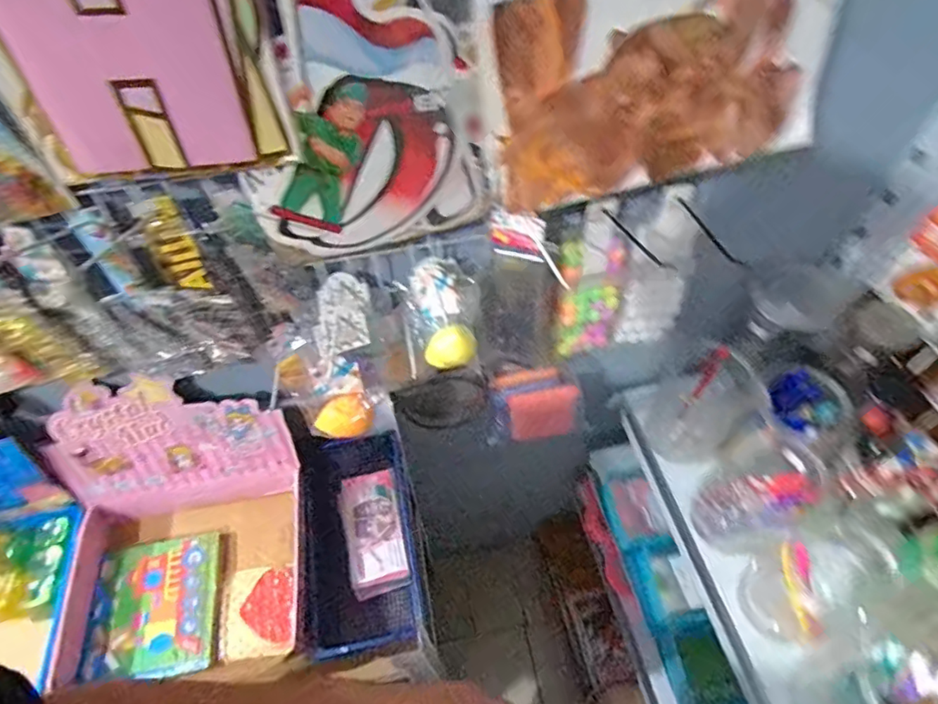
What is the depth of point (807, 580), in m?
0.535
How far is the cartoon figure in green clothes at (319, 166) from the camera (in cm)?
40.8
